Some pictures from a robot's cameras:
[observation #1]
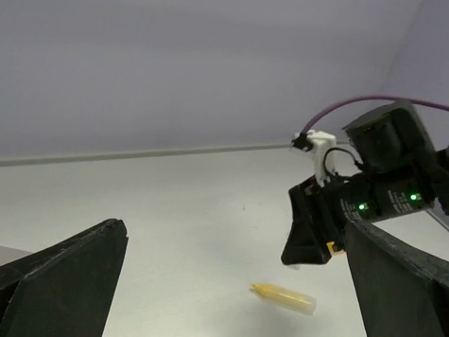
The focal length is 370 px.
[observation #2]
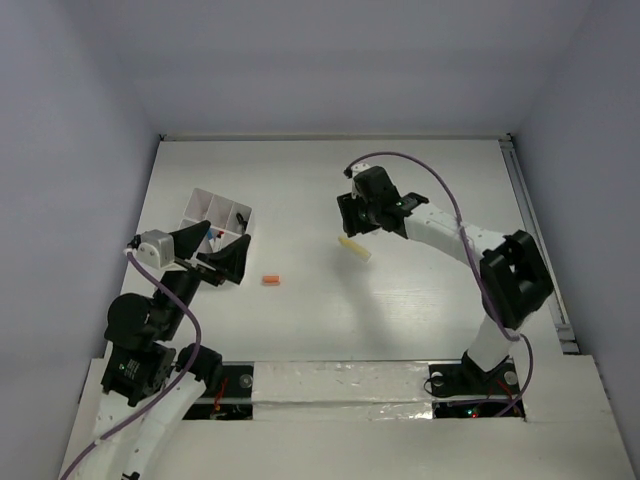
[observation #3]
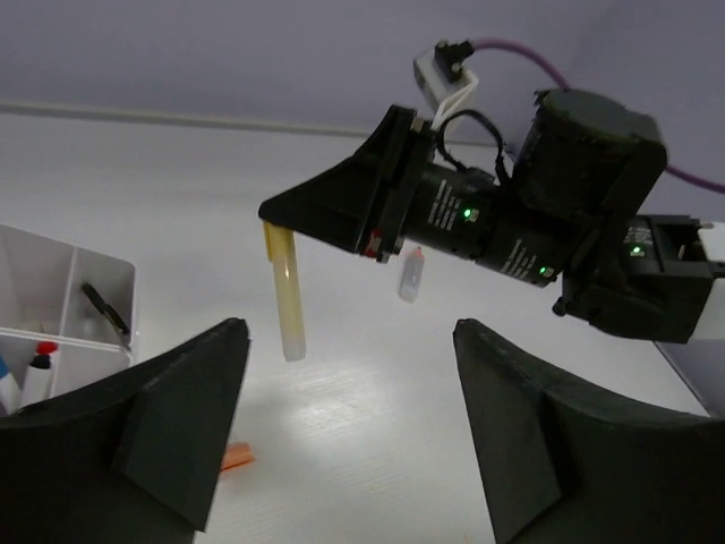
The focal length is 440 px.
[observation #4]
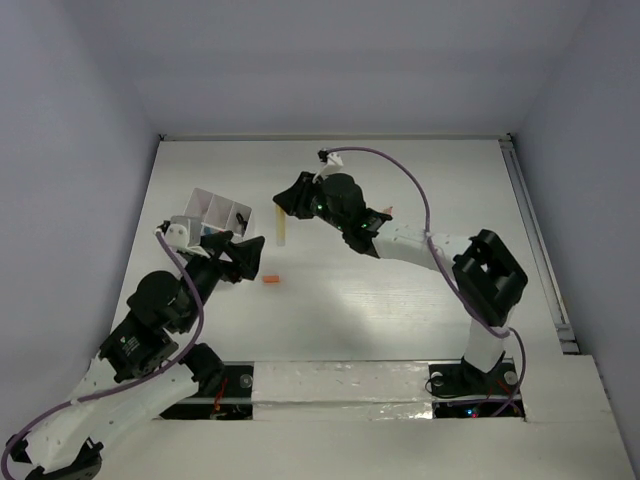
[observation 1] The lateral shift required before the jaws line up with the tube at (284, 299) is 6.1 cm to the right.
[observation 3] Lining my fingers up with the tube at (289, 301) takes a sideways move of 5.2 cm to the left.
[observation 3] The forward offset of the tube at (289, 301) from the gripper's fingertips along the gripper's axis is 11.8 cm.
